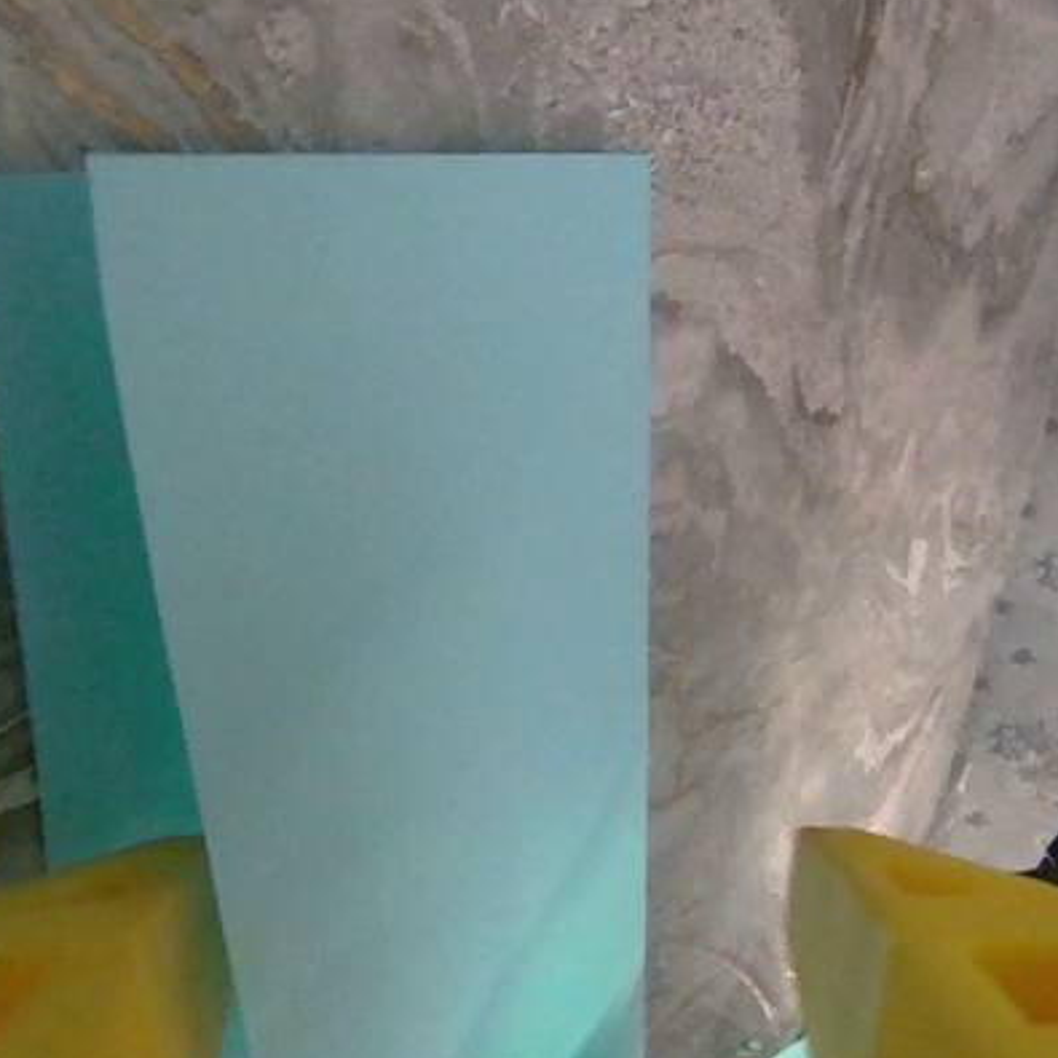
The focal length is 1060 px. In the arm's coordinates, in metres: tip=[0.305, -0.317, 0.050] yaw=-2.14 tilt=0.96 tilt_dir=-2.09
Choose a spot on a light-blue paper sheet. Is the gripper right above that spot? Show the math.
Light-blue paper sheet: pixel (322, 400)
Where the gripper would land: (339, 803)
Offset right in the picture ≈ 0.004 m
Offset up in the picture ≈ 0.040 m
Picture right, in the arm's axes = (cos(yaw), sin(yaw)) = (cos(-2.14), sin(-2.14)) = (-0.539, -0.842)
Picture up, in the arm's axes = (-sin(yaw), cos(yaw)) = (0.842, -0.539)
Move = offset right · picture right + offset up · picture up = 0.004 · (-0.539, -0.842) + 0.040 · (0.842, -0.539) = (0.032, -0.025) m
Target = tip + move = (0.305, -0.317) + (0.032, -0.025) = (0.337, -0.342) m
Length of the move = √(0.032² + (-0.025)²) = 0.041 m
Lined up (within 0.02 m)? 0.041 ≥ 0.02, so no
